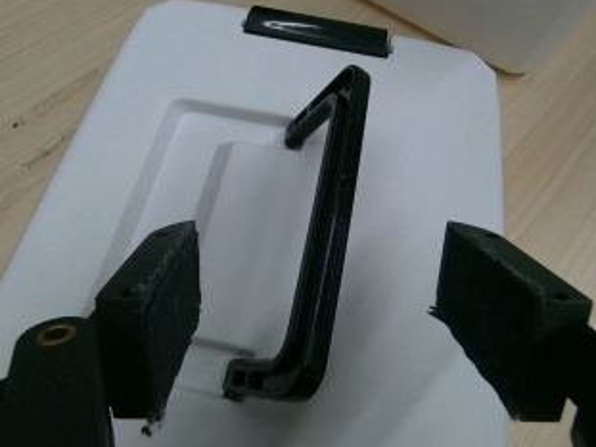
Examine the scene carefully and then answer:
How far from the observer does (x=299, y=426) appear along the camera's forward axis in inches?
5.18

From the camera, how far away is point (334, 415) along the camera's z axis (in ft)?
0.439

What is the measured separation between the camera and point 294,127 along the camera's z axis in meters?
0.166

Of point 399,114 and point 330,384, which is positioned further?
point 399,114

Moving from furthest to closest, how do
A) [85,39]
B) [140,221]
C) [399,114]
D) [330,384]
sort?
1. [85,39]
2. [399,114]
3. [140,221]
4. [330,384]

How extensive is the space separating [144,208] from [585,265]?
0.623 feet

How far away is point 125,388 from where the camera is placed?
70 mm

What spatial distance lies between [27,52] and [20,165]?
2.86 inches

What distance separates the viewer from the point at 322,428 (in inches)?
5.20

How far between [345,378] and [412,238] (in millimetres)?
58

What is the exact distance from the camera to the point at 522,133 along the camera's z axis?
0.214 m

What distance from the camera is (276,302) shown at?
144 millimetres

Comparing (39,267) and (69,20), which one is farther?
(69,20)

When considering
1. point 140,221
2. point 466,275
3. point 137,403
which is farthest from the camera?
point 140,221

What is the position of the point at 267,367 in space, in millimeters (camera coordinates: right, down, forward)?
(-8, 38, 111)

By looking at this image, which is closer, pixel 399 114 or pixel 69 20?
pixel 399 114

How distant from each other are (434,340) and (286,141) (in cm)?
9.5

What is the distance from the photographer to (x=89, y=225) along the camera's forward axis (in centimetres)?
15.3

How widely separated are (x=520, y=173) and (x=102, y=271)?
191 mm

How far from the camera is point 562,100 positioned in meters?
0.225

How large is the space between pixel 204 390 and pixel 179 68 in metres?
0.136

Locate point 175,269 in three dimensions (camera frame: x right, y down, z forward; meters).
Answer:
(-0.024, 0.009, 0.081)

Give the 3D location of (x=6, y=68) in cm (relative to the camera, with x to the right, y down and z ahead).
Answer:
(-15.4, -8.2, 21.3)
